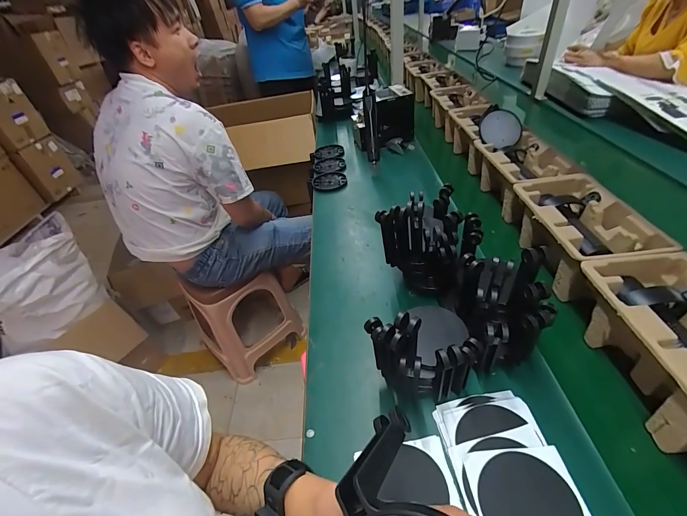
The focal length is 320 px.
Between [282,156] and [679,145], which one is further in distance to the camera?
[282,156]

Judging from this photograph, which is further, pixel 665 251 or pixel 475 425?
pixel 665 251

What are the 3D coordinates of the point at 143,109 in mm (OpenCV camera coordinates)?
(-480, -356, 768)

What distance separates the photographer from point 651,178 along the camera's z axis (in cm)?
95.4

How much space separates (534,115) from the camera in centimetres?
135.0

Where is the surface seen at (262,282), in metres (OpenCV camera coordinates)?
(-0.296, 0.088, 1.172)

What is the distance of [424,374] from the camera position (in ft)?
1.359

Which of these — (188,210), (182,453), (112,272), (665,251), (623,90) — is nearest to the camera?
(182,453)

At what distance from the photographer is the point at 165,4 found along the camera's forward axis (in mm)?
754

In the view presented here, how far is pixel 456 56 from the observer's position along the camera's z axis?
2.316m

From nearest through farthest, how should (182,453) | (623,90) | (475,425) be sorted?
(182,453) < (475,425) < (623,90)

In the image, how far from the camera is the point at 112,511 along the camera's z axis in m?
0.199

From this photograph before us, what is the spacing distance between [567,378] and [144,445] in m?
0.568

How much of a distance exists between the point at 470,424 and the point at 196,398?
0.328m

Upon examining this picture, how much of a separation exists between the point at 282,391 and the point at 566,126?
1517 millimetres

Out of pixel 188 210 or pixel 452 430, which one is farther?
pixel 188 210

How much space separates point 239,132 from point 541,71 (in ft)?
3.889

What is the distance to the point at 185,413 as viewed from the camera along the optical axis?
1.083ft

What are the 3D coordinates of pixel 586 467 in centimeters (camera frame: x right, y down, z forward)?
(28.2, 24.3, 37.2)

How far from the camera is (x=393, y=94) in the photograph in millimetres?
1044

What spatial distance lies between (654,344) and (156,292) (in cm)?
162.7

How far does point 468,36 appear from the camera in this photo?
7.186ft

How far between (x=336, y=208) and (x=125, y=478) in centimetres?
69.5
